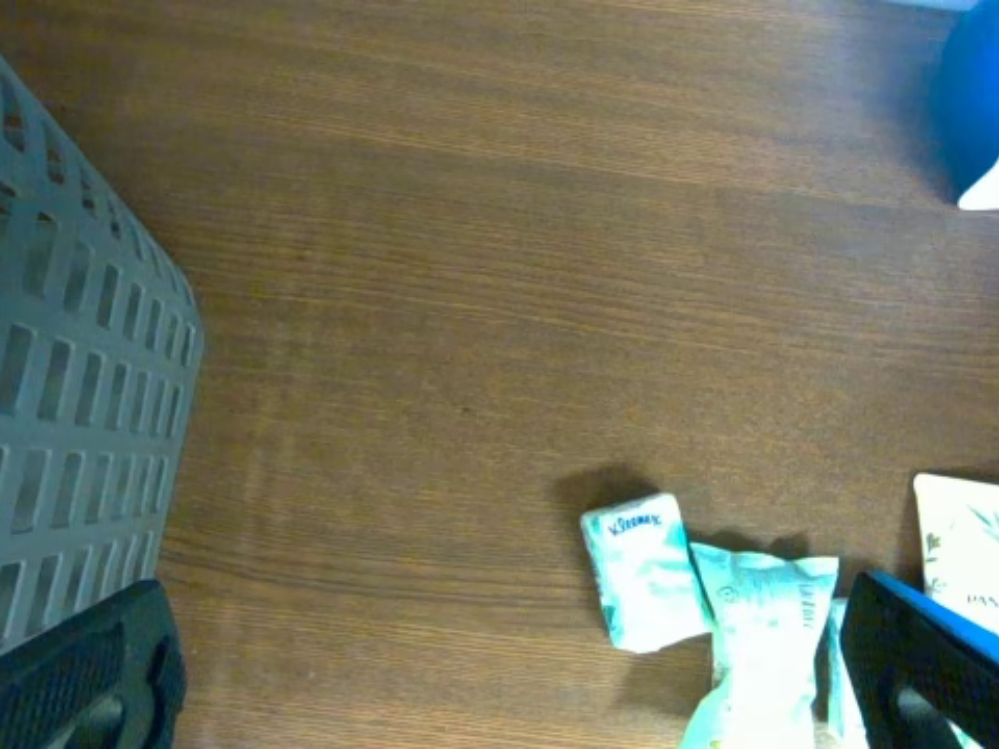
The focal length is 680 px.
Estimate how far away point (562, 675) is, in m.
0.375
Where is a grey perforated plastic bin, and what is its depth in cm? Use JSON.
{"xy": [23, 325], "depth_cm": 20.7}
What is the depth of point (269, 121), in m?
0.422
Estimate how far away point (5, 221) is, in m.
0.190
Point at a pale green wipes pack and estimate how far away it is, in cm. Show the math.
Location: (652, 606)
Opposite edges: (627, 502), (662, 645)
Size in pixels = √((662 − 627)² + (645 − 502)²) = 147 px
Actual size ≈ 7.7 cm
Distance = focal length × actual size / size in pixels = 680 × 7.7 / 147 = 35.6 cm
